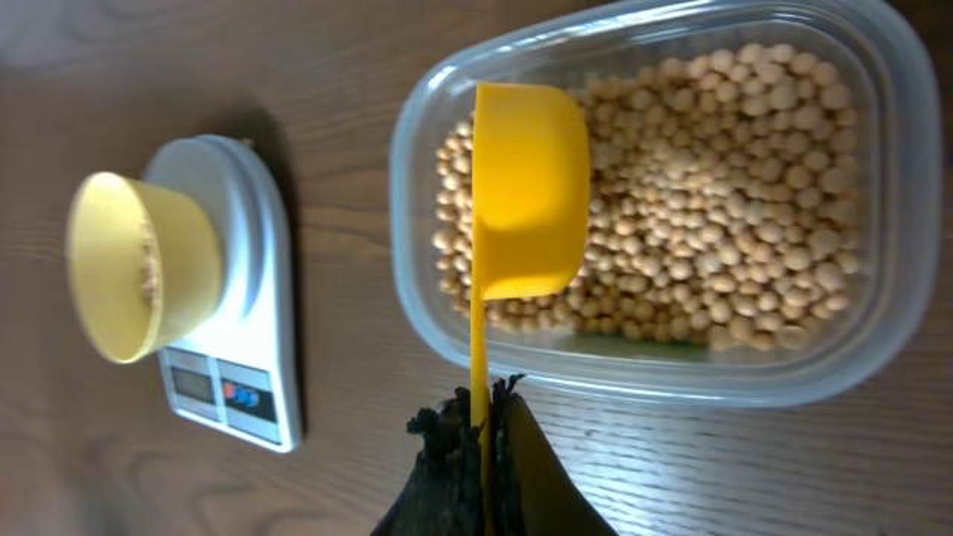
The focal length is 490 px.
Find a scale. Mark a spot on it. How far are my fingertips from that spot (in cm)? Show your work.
Where the fingertips would meet: at (470, 442), depth ≈ 9.5 cm
Scale: at (227, 365), depth ≈ 34.9 cm
Ahead = object depth − fingertip depth = 34.9 − 9.5 = 25.4 cm
Right of the fingertips ≈ -17.8 cm
Down from the fingertips ≈ 3.8 cm
Straight-line distance = √(ahead² + right² + down²) = √(25.4² + (-17.8)² + 3.8²) = 31.2 cm
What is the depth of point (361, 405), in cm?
31.1
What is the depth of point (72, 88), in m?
0.503
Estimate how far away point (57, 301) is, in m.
0.560
